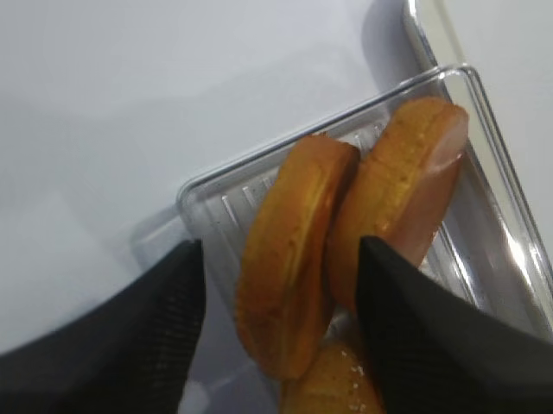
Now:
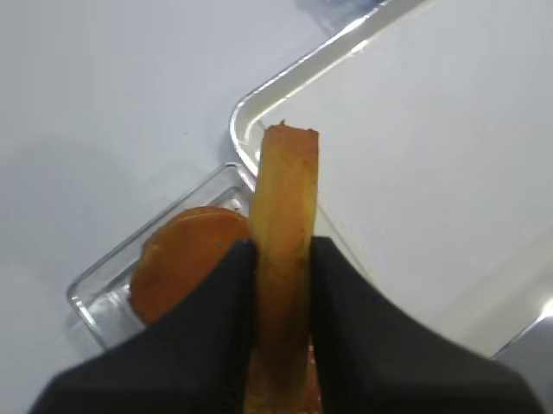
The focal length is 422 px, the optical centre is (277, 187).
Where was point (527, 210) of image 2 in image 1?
out of view
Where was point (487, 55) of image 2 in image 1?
out of view
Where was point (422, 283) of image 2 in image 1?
out of view
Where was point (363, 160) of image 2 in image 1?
out of view
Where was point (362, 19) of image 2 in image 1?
out of view
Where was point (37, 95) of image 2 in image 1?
out of view
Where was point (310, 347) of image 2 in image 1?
moved
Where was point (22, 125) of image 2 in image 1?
out of view
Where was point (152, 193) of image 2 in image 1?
[266, 72]
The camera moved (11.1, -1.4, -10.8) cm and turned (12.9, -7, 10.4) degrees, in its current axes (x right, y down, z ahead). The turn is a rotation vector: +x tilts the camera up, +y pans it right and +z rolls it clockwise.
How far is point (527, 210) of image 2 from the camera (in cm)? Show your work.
Same point in image 1: out of view, so can't triangulate
Depth by eye ≈ 32.9 cm
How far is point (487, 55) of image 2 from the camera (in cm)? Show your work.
Same point in image 1: out of view, so can't triangulate
Depth by eye ≈ 34.7 cm
